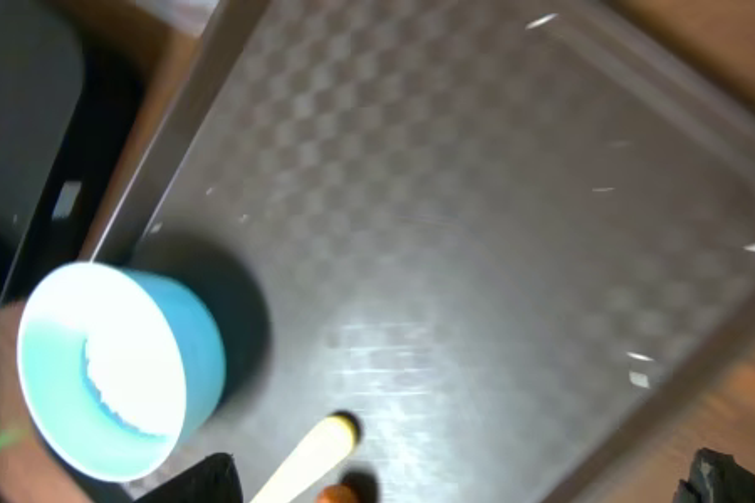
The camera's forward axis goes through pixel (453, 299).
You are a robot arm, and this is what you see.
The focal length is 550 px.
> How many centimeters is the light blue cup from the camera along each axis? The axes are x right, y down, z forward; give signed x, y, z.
(-19.7, 0.6, 33.3)
